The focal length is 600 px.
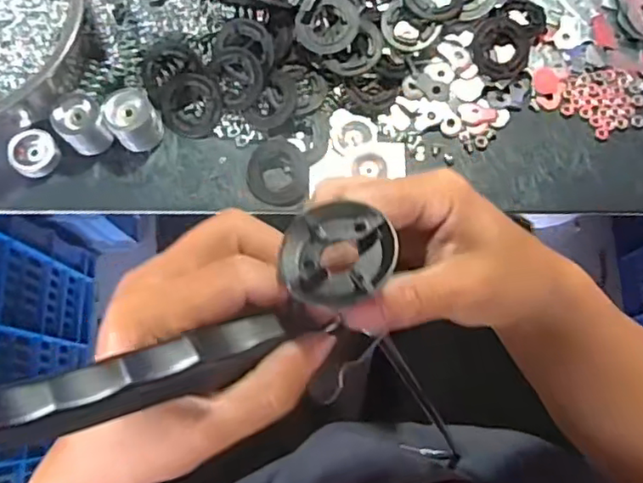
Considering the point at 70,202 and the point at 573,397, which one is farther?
the point at 70,202

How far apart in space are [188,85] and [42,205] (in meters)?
0.148

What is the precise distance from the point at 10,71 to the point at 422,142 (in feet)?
0.992

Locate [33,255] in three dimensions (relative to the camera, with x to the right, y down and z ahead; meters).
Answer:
(-0.399, 0.018, 0.849)

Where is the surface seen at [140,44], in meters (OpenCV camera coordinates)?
(-0.145, -0.158, 0.480)

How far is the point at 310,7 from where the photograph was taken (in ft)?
1.504

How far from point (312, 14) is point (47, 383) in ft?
1.182

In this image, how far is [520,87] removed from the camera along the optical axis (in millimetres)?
475

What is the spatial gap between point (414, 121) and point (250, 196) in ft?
0.470

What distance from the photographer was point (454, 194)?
253mm

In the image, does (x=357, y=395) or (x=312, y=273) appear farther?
(x=357, y=395)

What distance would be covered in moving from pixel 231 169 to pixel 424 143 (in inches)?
6.04

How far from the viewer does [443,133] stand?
46.8 centimetres

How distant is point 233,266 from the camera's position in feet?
0.735

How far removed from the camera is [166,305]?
0.215 m

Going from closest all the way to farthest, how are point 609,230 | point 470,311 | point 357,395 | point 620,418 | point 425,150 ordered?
point 470,311 < point 620,418 < point 425,150 < point 357,395 < point 609,230

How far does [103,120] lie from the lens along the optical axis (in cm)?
44.6

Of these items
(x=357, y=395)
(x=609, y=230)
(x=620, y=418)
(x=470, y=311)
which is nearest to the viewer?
(x=470, y=311)

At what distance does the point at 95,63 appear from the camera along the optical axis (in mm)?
494

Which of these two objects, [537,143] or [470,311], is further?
[537,143]

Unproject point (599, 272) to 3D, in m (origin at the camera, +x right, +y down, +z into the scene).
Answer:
(0.478, 0.053, 1.004)

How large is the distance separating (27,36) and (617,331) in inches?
16.95

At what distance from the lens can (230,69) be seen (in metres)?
0.467
